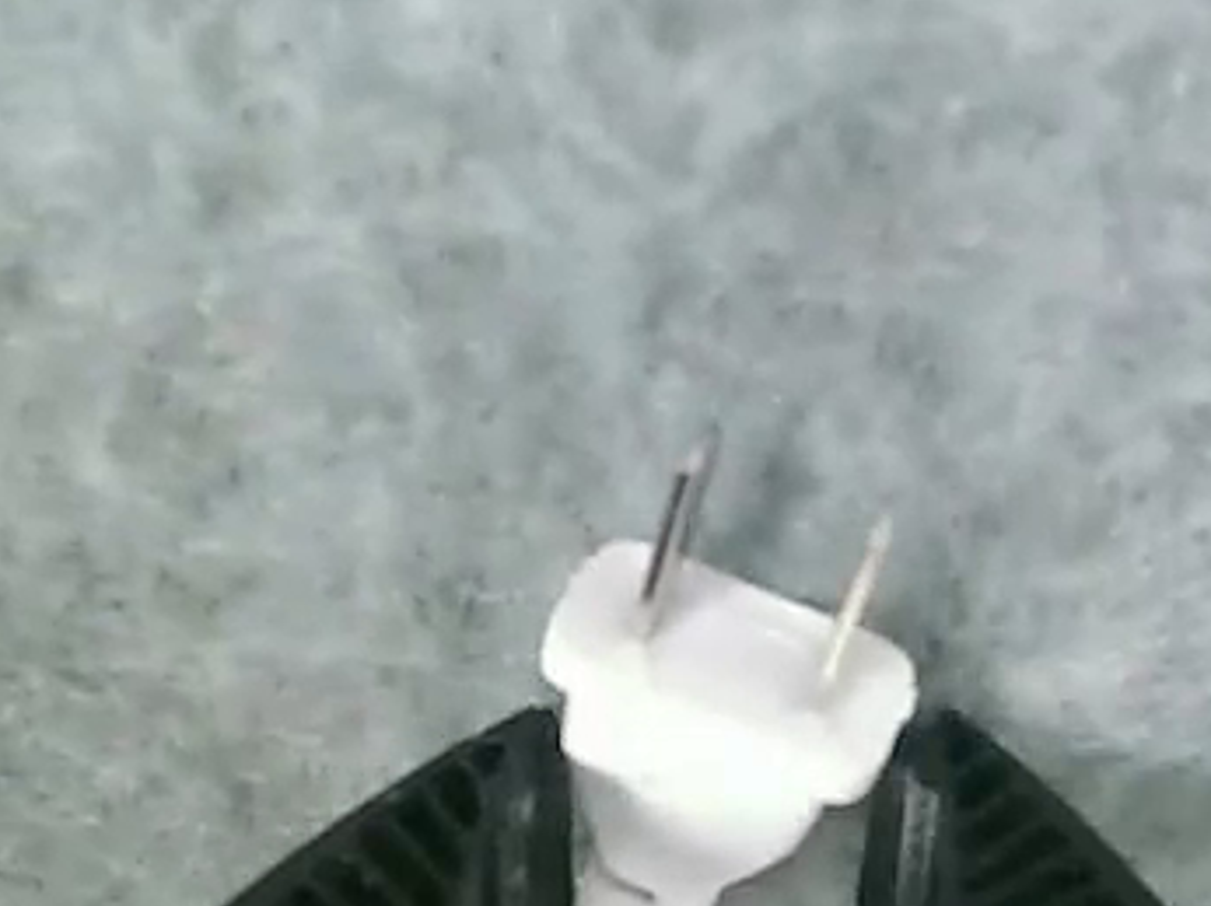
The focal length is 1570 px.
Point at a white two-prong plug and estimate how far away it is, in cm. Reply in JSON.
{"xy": [701, 669], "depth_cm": 11.0}
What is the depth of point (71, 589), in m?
0.120
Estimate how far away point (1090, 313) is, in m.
0.101
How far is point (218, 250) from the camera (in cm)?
10.6
